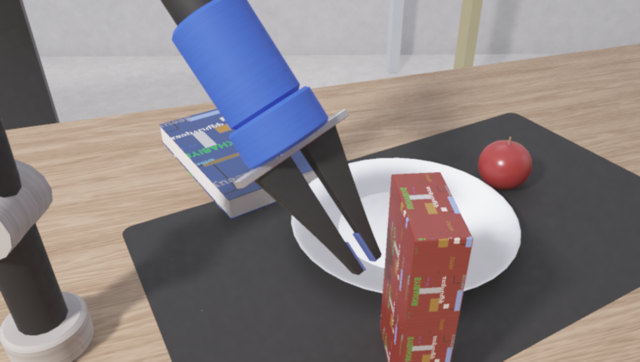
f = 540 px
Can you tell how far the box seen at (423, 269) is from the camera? About 37.2 centimetres from the camera.
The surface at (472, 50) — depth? About 249.9 centimetres from the camera.
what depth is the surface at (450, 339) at 41.5 centimetres.
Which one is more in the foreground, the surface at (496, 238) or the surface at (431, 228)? Going with the surface at (431, 228).
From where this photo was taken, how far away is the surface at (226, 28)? It's roughly 36.1 centimetres from the lens.
